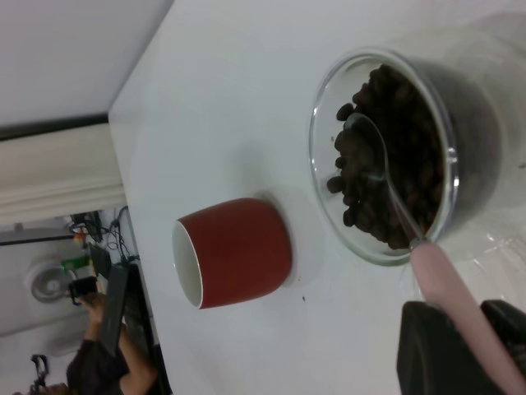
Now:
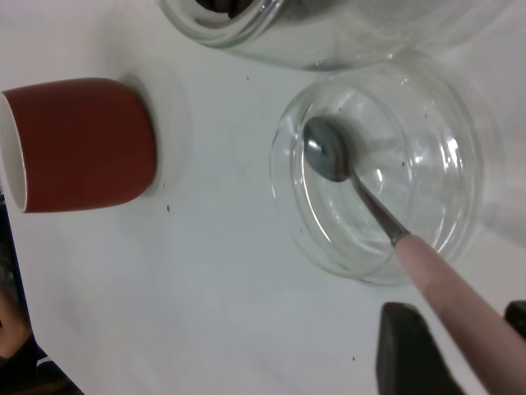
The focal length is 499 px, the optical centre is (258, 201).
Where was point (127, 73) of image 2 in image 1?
[263, 191]
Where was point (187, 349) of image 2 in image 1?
out of view
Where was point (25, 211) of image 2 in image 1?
[200, 307]
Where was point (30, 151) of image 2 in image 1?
[205, 267]
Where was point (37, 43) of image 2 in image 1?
[178, 152]
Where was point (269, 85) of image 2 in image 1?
hidden
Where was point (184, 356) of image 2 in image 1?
out of view
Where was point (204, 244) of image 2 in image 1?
[339, 332]
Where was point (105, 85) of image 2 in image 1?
[250, 205]
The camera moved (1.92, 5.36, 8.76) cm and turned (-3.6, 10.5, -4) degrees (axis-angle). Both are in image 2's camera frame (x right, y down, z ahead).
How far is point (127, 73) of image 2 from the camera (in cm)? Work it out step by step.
Match in image 1: (263, 191)
Lens distortion: small
Without the rotation = (263, 191) rotated by (3.6, -10.5, 4) degrees = (172, 156)
Disparity in y = 156 - 73 = 83 px
Pixels from centre = 156 - 201 = -45 px
Depth = (focal length · move down - pixels from centre · move ahead) / disparity = (499 · 5.36 - (-45) · 8.76) / 83 = (2674.64 - (-394.2)) / 83 = 3068.84 / 83 = 37.0 cm
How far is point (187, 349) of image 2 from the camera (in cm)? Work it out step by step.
Match in image 1: out of view, so can't triangulate
Depth ≈ 38.5 cm
